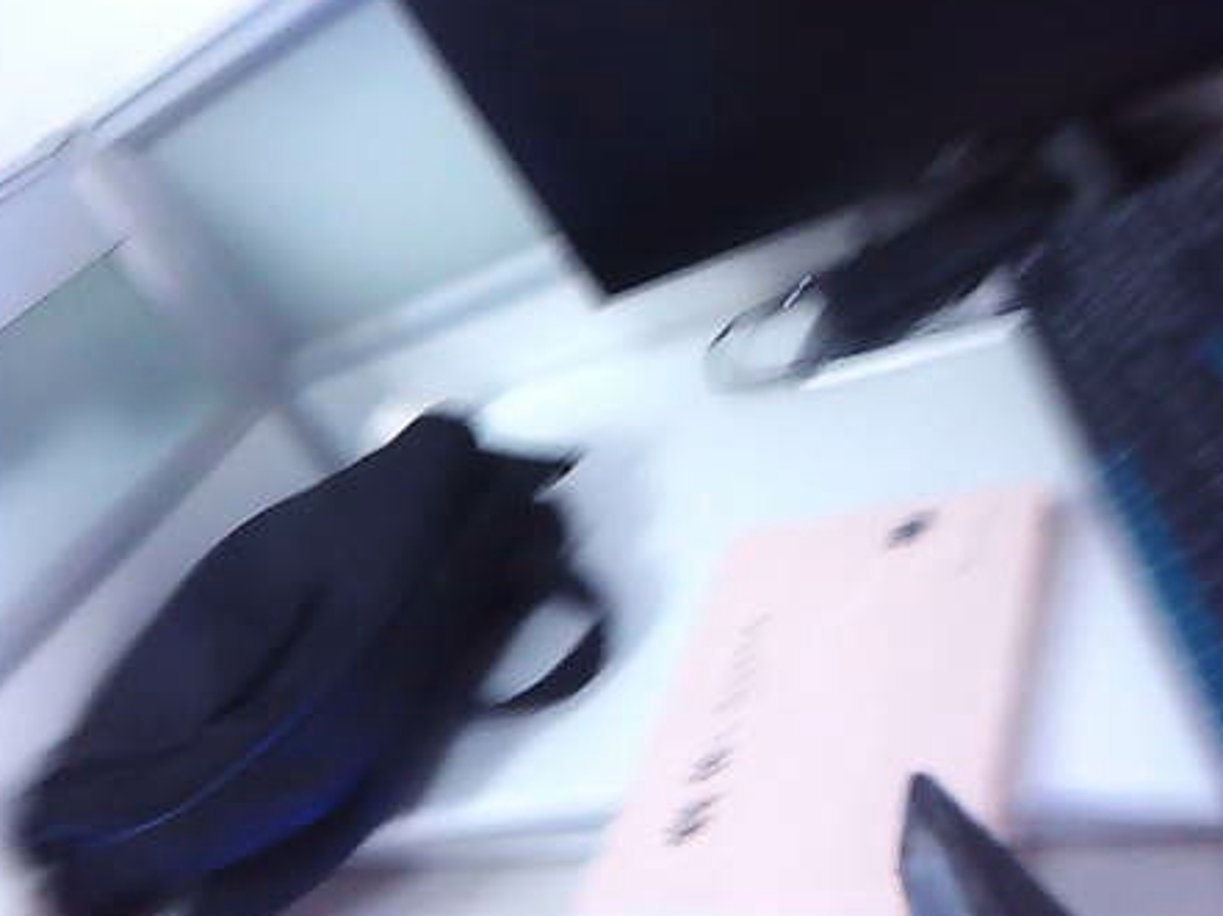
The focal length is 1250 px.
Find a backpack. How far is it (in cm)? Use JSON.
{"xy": [286, 704], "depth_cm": 65.1}
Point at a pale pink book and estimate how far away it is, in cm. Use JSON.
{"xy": [861, 640], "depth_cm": 51.1}
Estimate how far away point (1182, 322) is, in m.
0.559
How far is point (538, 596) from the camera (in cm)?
68.5
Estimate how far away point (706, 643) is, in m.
0.570
